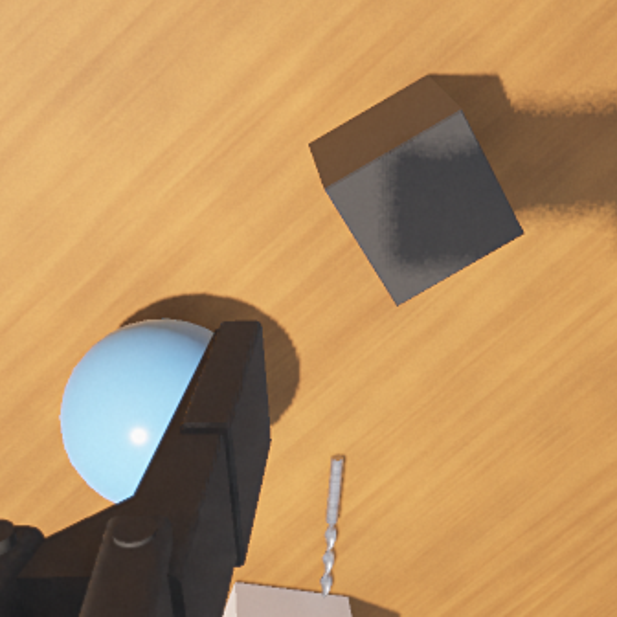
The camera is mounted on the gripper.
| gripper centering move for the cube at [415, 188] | left 0.4 cm, up 0.3 cm |
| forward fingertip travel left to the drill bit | 13.8 cm |
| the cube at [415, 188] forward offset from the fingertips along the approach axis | 9.9 cm |
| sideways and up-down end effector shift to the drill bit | left 3.4 cm, down 13.6 cm |
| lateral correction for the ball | left |
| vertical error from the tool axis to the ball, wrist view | down 5.0 cm |
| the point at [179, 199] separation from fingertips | 15.0 cm |
